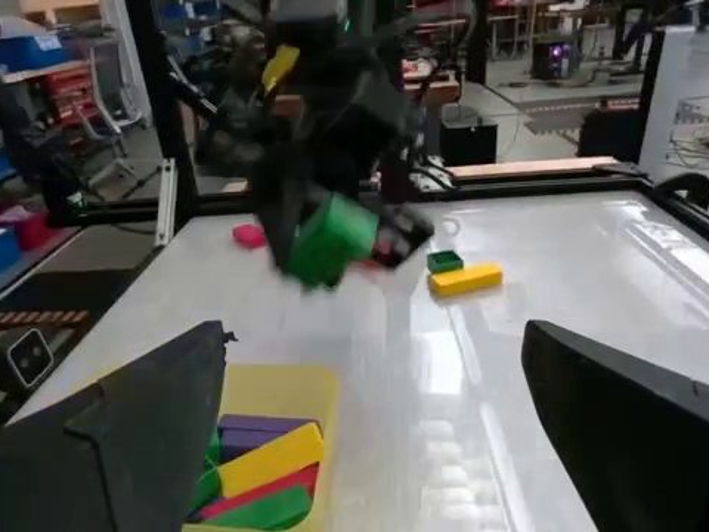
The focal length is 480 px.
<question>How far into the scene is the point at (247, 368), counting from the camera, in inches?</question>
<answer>13.7 in</answer>
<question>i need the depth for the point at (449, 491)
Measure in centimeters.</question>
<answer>33.2 cm</answer>
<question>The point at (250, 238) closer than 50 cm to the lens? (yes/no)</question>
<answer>no</answer>
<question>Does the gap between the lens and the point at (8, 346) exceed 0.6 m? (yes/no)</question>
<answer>no</answer>
